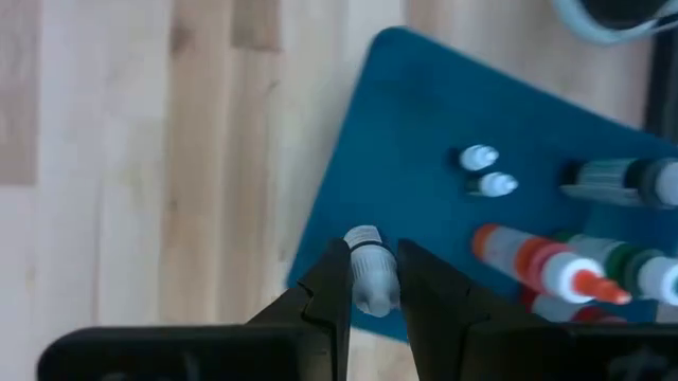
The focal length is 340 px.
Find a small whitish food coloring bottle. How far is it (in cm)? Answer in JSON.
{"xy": [479, 157], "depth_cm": 24.8}
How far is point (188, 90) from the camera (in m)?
0.257
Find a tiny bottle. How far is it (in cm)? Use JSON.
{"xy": [495, 184], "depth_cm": 24.8}
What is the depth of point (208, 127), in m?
0.261
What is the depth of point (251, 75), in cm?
26.2
